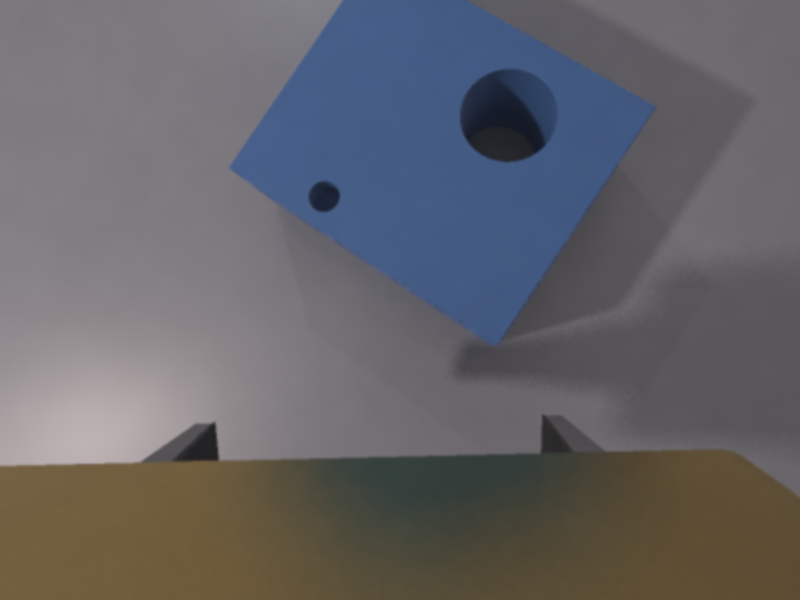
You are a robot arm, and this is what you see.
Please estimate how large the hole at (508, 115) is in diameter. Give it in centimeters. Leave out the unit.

3.7

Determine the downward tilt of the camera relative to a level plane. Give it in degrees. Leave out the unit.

82

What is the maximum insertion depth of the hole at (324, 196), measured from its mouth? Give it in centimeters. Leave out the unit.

1.3

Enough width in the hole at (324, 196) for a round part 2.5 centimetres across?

No

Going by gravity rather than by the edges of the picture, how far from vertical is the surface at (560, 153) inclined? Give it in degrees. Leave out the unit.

90

